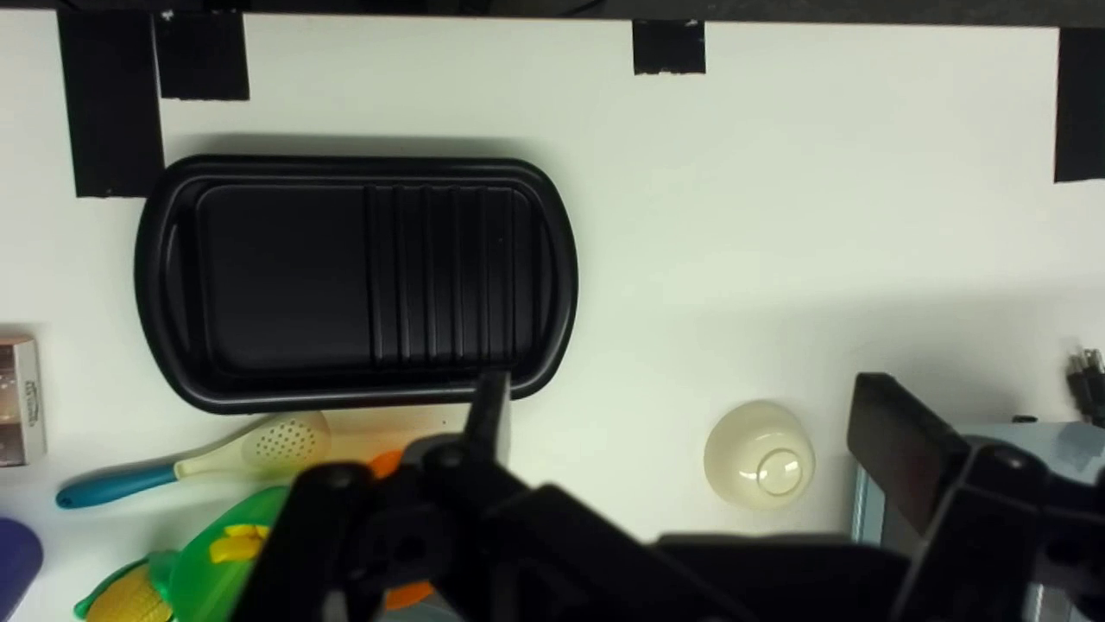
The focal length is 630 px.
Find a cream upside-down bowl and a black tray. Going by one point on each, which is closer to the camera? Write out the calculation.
Cream upside-down bowl: at (760, 453), depth ≈ 44.4 cm
Black tray: at (284, 276), depth ≈ 39.6 cm
Compare the depths: 39.6 < 44.4
Closer: black tray
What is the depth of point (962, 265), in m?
0.478
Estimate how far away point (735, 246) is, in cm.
44.6
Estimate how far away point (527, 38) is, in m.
0.403
